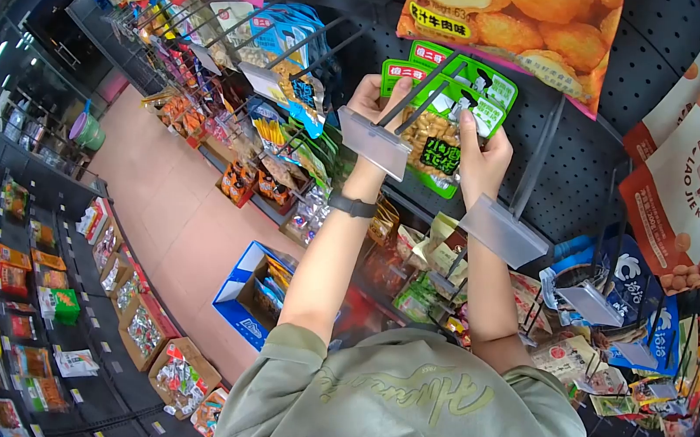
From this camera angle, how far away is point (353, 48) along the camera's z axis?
0.409 m

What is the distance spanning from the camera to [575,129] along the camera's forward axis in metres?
0.233

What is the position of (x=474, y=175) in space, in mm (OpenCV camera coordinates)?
(132, -45, 260)

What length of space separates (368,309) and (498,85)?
110.8 cm

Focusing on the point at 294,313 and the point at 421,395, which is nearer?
the point at 421,395

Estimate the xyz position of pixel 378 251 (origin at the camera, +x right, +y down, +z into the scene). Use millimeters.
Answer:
(121, 140, 1141)

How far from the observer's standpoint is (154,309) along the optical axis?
117.2 centimetres

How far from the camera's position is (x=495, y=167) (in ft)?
0.825

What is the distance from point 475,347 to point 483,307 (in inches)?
2.78

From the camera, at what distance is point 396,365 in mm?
289

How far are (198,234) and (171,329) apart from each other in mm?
619

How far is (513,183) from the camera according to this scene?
40.6cm

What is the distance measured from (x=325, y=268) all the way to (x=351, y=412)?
0.538 ft

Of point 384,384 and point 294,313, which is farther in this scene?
point 294,313

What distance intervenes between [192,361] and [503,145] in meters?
1.476

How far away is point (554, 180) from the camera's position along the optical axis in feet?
1.088

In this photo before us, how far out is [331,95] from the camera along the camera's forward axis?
41.4 centimetres

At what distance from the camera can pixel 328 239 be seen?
0.986 feet

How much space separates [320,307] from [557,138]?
38.4 cm

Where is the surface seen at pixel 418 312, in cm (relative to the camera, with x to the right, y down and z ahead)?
(29.3, 40.4, 106.9)
